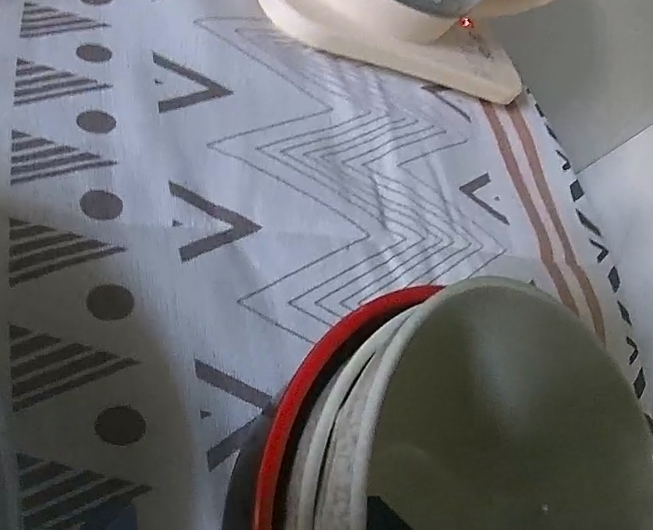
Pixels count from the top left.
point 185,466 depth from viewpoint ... 20.0cm
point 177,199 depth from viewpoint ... 25.0cm
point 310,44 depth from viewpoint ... 33.6cm
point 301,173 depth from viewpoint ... 29.4cm
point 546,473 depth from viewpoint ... 20.3cm
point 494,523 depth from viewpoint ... 20.5cm
